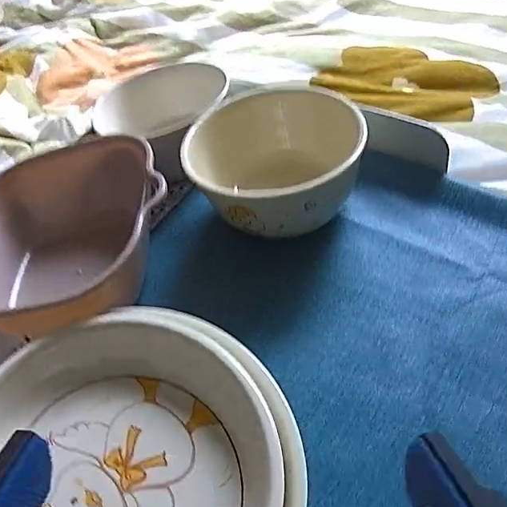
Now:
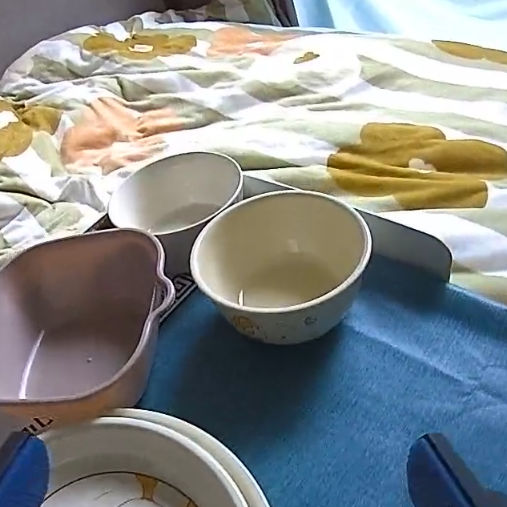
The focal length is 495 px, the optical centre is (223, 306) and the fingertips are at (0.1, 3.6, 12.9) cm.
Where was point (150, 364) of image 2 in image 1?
[144, 261]
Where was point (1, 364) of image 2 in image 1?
out of view
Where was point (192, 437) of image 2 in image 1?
[197, 328]
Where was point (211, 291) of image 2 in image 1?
[204, 180]
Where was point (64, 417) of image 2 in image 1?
[56, 323]
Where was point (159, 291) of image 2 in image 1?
[150, 187]
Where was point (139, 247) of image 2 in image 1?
[126, 151]
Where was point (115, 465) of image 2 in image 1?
[113, 370]
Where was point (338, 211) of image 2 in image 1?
[330, 103]
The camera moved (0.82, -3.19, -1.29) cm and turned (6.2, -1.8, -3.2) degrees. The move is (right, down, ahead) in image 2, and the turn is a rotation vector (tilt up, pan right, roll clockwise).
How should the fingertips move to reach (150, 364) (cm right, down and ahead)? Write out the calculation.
In image 1: (144, 261)
Lens distortion: small
Without the rotation = (144, 261) rotated by (-6.2, 1.8, 3.2) degrees = (161, 311)
Shift in y = 311 − 364 = -53 px
Pixels from centre = 311 − 306 = 5 px
Depth = (focal length × move down − pixels from centre × move ahead) ÷ shift = (495 × (-3.19) − 5 × (-1.29)) ÷ (-53) = (-1579.05 − (-6.45)) ÷ (-53) = -1572.6 ÷ (-53) = 29.7 cm
Right of the camera = (x − centre x) × depth ÷ focal length = (150 − 223) × 29.7 ÷ 495 = -4.4 cm
Down from the camera = (y − centre y) × depth ÷ focal length = (364 − 306) × 29.7 ÷ 495 = 3.5 cm
From the fingertips = (right, down, depth) − fingertips = (-4.4, 3.5, 29.7) − (0.1, 3.6, 12.9) = (-4.5, -0.1, 16.8) cm
Between the fingers? no
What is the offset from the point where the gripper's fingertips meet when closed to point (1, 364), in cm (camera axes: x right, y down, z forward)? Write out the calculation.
In image 1: out of view, so can't triangulate
Estimated depth ≈ 33.7 cm
Right of the camera ≈ -16.4 cm
Down from the camera ≈ 4.3 cm
From the fingertips = (right, down, depth) − fingertips = (-16.4, 4.3, 33.7) − (0.1, 3.6, 12.9) = (-16.5, 0.7, 20.8) cm
Between the fingers? no
